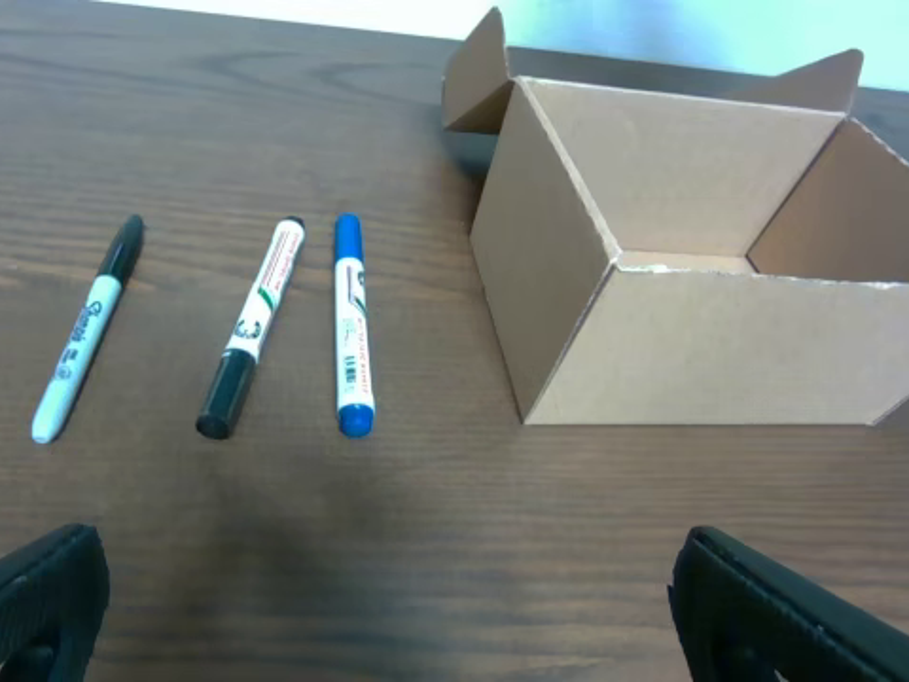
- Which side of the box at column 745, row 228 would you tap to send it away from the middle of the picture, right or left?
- Left.
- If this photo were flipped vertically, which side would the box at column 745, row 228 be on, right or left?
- Right.
